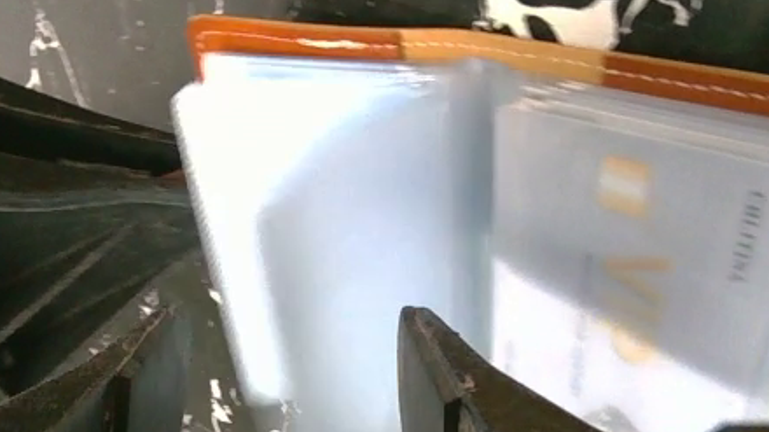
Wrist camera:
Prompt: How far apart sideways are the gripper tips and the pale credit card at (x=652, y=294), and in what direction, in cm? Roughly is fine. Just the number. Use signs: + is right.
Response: 7

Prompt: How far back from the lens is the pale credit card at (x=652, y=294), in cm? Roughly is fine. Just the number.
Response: 14

